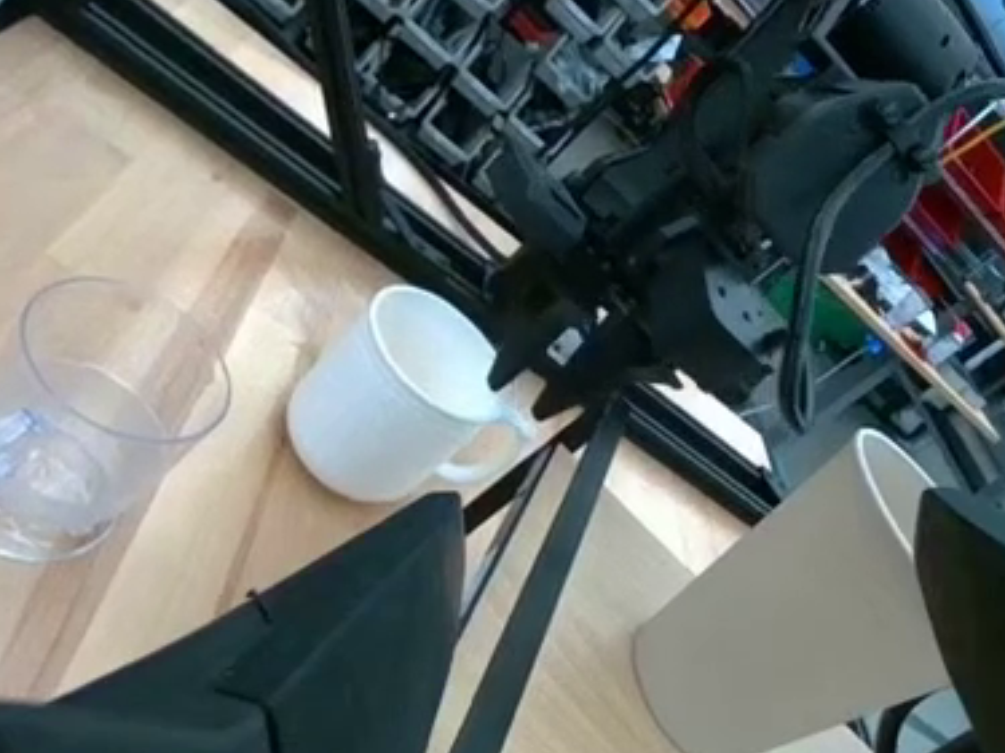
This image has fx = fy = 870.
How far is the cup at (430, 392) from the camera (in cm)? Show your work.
Physical size ≈ 10.8 cm
Edges: (335, 488), (485, 338)
Size in the image = sqrt((485 - 335)^2 + (488 - 338)^2) = 212 px
Distance = focal length * physical size / size in the image = 870 * 10.8 / 212 = 44.3 cm
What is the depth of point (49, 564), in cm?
32.0
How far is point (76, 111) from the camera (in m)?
0.483
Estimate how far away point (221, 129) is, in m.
0.555
